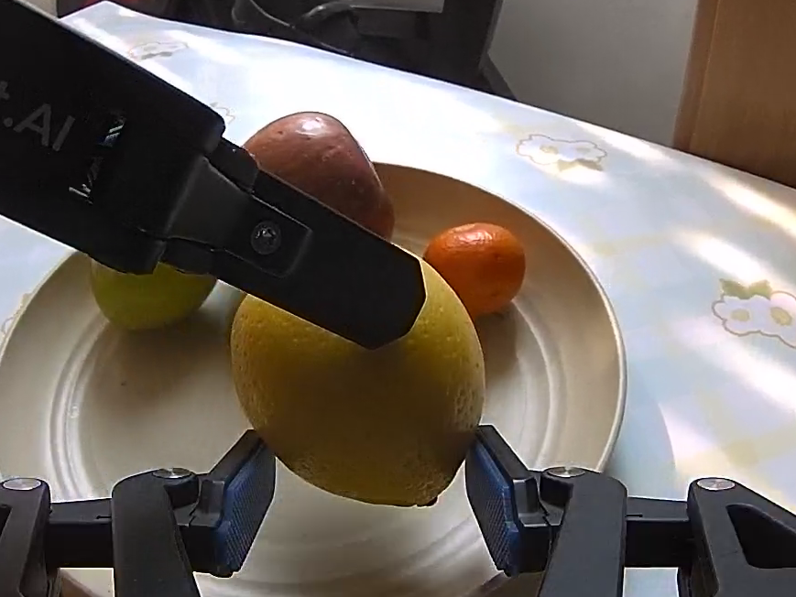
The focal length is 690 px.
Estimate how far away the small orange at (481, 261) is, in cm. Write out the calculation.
Physical size ≈ 3.0 cm
Edges: (453, 227), (512, 299)
Size in pixels = √((512 - 453)² + (299 - 227)²) = 93 px
Depth = focal length × physical size / size in pixels = 690 × 3.0 / 93 = 22.3 cm
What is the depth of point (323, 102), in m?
0.381
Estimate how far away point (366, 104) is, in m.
0.376
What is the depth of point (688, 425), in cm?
19.9
